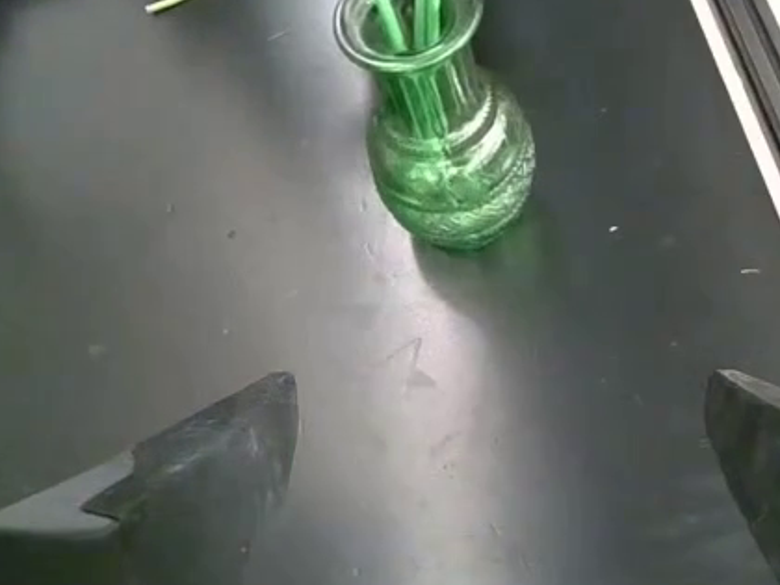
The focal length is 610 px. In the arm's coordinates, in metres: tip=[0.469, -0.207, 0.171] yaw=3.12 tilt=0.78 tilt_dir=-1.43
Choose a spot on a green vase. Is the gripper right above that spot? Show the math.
Green vase: pixel (446, 138)
Going straight down, the gripper lands at: (541, 490)
Offset right in the picture ≈ -0.029 m
Offset up in the picture ≈ 0.125 m
Picture right, in the arm's axes = (cos(yaw), sin(yaw)) = (cos(3.12), sin(3.12)) = (-1.000, 0.022)
Picture up, in the arm's axes = (-sin(yaw), cos(yaw)) = (-0.022, -1.000)
Move = offset right × picture right + offset up × picture up = -0.029 × (-1.000, 0.022) + 0.125 × (-0.022, -1.000) = (0.026, -0.126) m
Goal = tip + move = (0.469, -0.207) + (0.026, -0.126) = (0.495, -0.333) m
Distance to move = √(0.026² + (-0.126)²) = 0.129 m
Lined up (within 0.02 m)? 0.129 ≥ 0.02, so no
